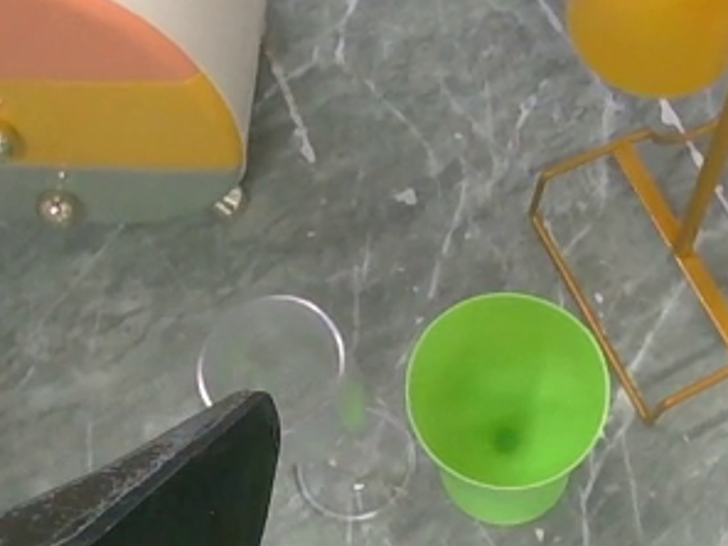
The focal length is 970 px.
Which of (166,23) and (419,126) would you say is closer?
(166,23)

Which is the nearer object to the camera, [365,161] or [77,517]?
[77,517]

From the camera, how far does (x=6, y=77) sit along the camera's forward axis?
18.13 inches

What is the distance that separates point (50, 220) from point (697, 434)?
0.383 metres

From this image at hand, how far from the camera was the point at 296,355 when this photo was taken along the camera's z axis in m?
0.371

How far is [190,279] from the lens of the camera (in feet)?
1.997

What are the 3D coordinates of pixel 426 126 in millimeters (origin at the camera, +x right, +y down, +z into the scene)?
(42, -94, 626)

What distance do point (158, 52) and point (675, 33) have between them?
22.0 centimetres

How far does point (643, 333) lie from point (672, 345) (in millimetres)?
19

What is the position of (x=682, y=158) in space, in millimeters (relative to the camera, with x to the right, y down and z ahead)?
(203, -73, 595)

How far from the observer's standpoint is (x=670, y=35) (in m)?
0.379

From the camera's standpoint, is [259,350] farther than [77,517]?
Yes

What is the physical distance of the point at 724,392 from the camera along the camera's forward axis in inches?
21.14

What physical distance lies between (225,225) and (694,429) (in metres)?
0.311

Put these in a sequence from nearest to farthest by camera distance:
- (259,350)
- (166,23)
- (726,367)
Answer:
(259,350) → (166,23) → (726,367)

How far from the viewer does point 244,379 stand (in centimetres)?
37.6

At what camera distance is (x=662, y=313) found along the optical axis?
559 millimetres

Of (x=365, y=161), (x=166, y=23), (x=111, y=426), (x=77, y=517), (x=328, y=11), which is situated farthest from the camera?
(x=328, y=11)

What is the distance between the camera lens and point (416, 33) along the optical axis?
653mm

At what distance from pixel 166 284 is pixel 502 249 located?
0.205m

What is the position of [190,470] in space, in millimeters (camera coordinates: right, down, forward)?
(-21, 24, 121)

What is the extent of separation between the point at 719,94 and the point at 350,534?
0.361 metres

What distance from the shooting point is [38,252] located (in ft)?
2.061
